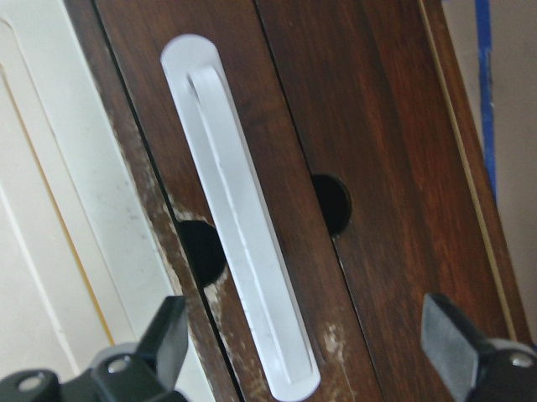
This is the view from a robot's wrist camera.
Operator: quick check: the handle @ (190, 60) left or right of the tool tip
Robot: Left.
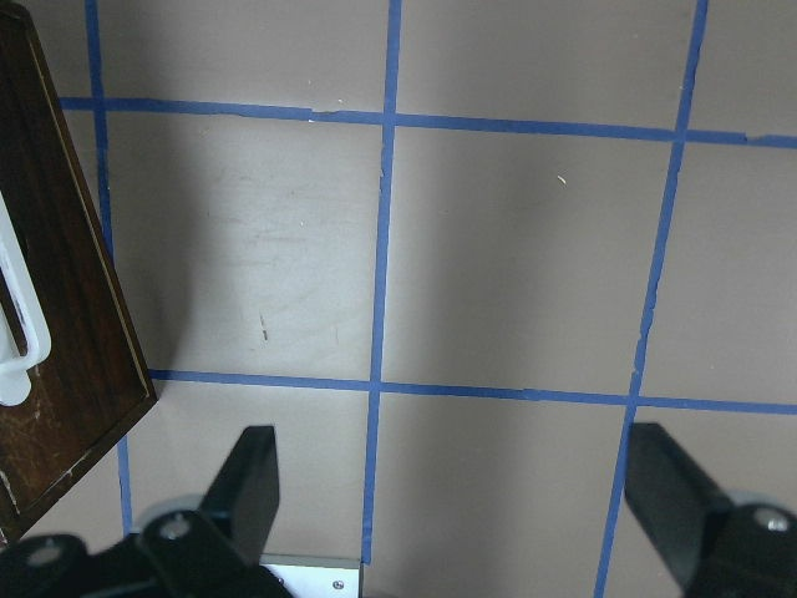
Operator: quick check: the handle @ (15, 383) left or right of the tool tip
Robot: Left.
